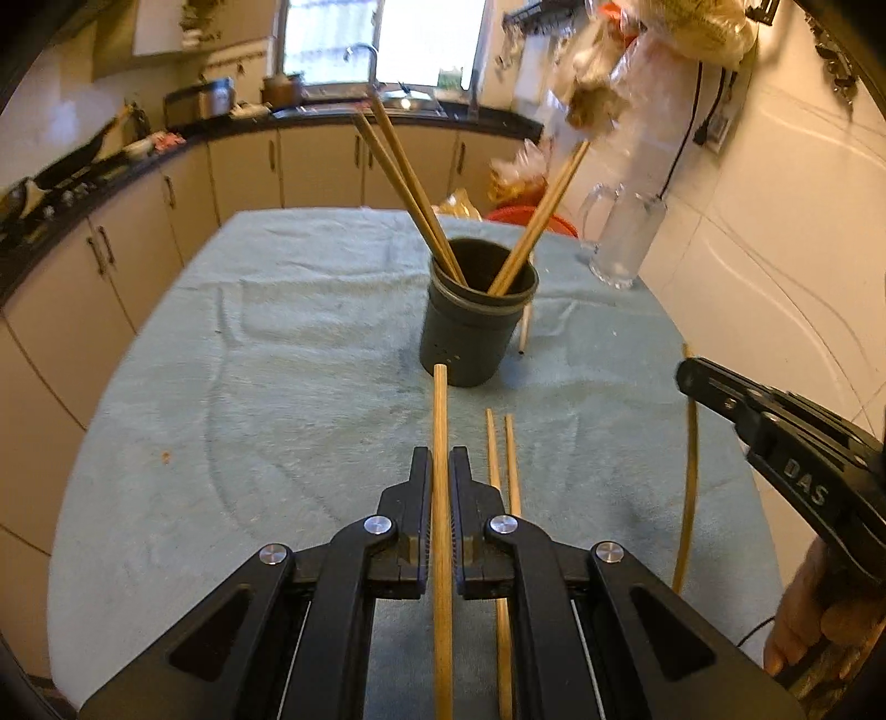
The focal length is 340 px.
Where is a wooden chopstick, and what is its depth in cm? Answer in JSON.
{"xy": [499, 631], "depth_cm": 16.4}
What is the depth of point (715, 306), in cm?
44.5
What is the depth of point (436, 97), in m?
1.40
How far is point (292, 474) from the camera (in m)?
0.22
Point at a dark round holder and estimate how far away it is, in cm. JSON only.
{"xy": [469, 326], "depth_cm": 24.4}
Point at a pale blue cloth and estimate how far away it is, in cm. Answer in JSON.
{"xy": [275, 373], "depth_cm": 27.4}
